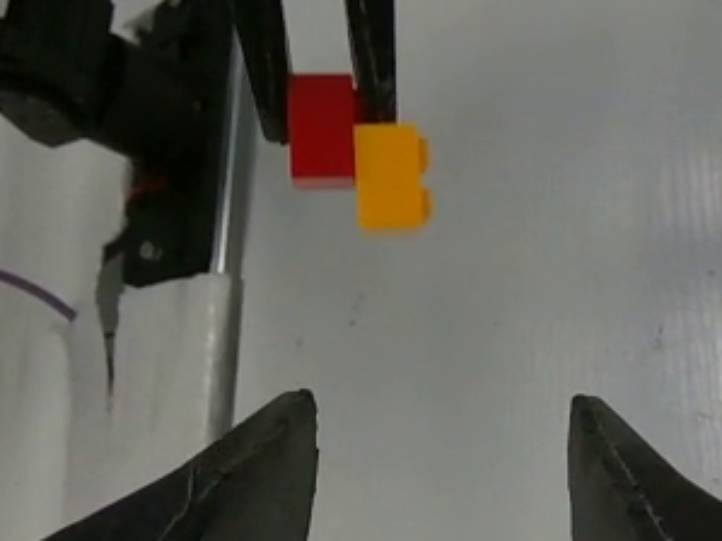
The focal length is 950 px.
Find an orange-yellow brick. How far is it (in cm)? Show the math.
Location: (392, 148)
Edge pixels: (390, 125), (395, 229)
Size in the image = sqrt((395 - 390)^2 + (229 - 125)^2) = 104 px
Physical size ≈ 1.6 cm
Distance from the camera = focal length * physical size / size in the image = 950 * 1.6 / 104 = 14.6 cm
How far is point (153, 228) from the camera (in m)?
0.56
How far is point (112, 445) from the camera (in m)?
0.55
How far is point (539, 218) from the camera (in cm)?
41.7
